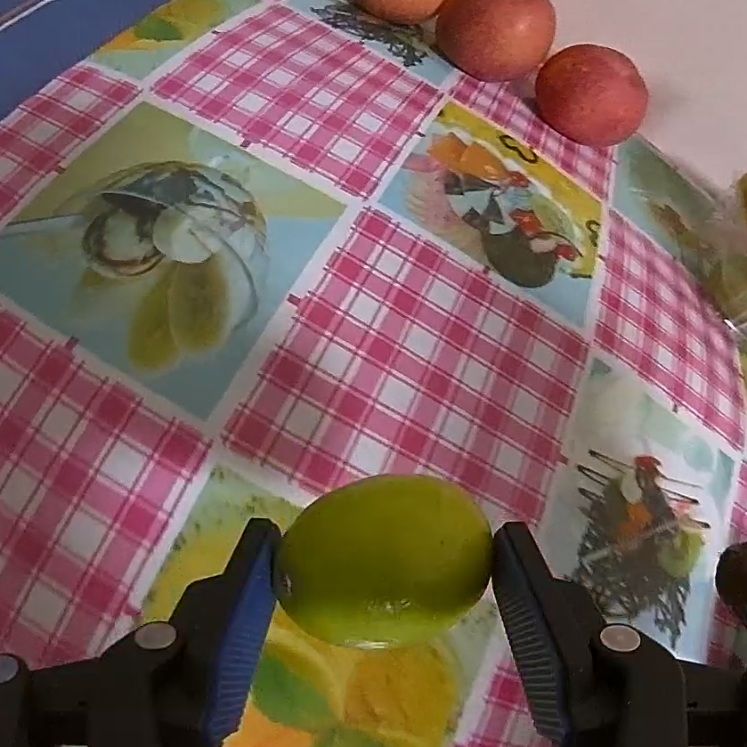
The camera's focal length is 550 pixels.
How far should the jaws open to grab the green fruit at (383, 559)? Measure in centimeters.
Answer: Maybe 4.3 cm.
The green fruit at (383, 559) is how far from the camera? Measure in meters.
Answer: Depth: 0.098 m.
